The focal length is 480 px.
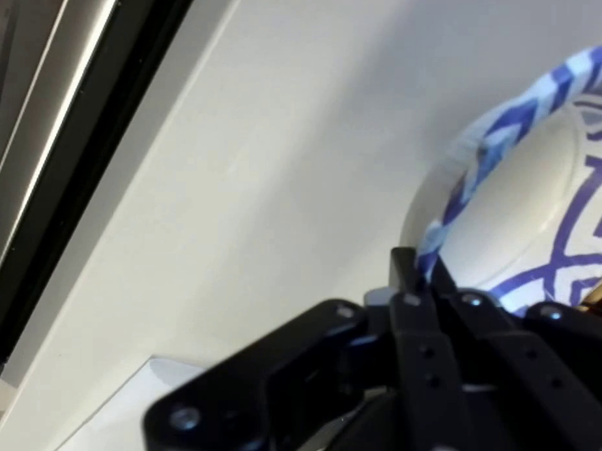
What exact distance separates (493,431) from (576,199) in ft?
0.503

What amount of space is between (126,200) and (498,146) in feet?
0.527

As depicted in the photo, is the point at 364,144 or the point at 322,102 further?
the point at 364,144

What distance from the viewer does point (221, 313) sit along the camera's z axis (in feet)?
0.993

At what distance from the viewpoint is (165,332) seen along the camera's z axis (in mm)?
297

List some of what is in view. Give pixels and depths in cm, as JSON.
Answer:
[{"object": "white countertop", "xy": [270, 157], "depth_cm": 23.0}]

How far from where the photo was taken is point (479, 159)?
0.425 ft

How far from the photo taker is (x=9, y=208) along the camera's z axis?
25.2 centimetres

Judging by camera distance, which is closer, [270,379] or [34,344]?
[270,379]

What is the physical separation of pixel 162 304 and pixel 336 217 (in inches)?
4.39

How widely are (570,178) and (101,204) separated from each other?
0.699 ft

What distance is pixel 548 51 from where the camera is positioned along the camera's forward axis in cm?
24.1

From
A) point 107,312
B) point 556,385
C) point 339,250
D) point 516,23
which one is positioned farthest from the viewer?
point 339,250

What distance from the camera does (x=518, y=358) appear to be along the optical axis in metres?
0.094

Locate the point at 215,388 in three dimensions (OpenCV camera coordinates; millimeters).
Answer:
(-16, 32, 93)

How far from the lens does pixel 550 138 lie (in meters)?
0.186

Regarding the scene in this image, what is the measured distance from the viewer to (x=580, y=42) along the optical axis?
0.244 m

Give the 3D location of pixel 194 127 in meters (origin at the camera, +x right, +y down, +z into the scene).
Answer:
(-0.045, -0.042, 0.205)
